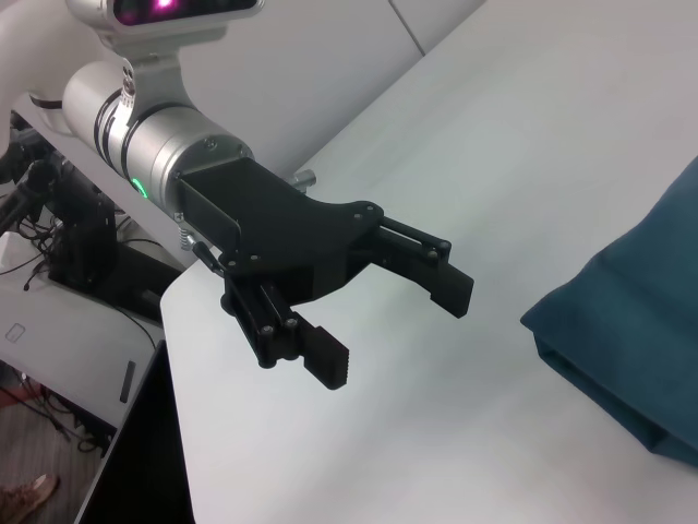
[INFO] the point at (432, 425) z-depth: 15.5 inches.
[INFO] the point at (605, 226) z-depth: 16.3 inches.
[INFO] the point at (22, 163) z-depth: 69.5 inches.
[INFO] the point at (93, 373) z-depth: 79.3 inches.
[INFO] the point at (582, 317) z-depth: 11.8 inches.
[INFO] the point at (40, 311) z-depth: 77.2 inches.
